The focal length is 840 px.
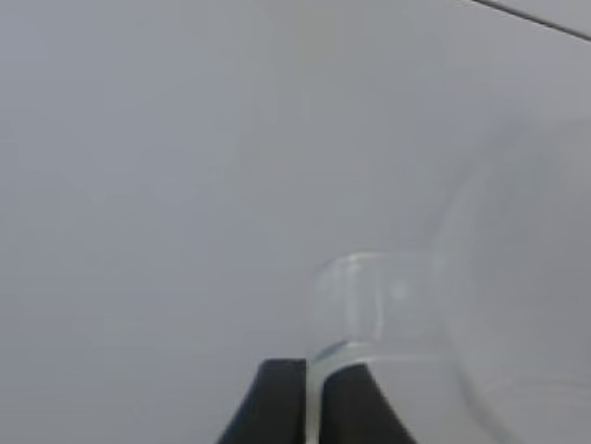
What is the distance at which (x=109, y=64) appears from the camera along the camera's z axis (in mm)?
320

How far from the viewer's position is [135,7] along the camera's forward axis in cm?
33.1

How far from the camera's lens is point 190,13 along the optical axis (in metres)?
0.338

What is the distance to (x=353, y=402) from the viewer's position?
10.1cm

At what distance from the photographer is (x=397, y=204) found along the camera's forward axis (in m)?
0.350

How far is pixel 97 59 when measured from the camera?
0.319 m
